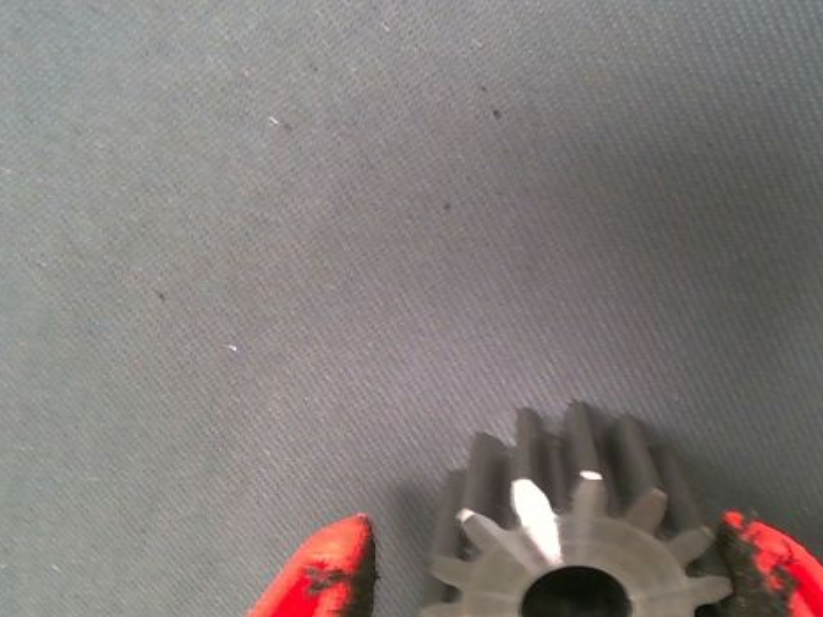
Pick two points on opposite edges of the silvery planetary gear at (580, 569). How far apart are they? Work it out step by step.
Real span ≈ 3.7 cm
Endpoints: (436, 543), (725, 595)
Span in pixels = √((725 - 436)² + (595 - 543)²) = 294 px
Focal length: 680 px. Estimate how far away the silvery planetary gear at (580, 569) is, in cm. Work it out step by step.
Depth = focal length · real span / span in pixels = 680 · 3.7 / 294 = 8.6 cm
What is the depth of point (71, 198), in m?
0.100
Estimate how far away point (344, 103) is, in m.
0.095
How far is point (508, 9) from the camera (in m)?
0.090
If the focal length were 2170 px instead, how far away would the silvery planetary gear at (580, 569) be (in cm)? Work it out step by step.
Depth = focal length · real span / span in pixels = 2170 · 3.7 / 294 = 27.3 cm
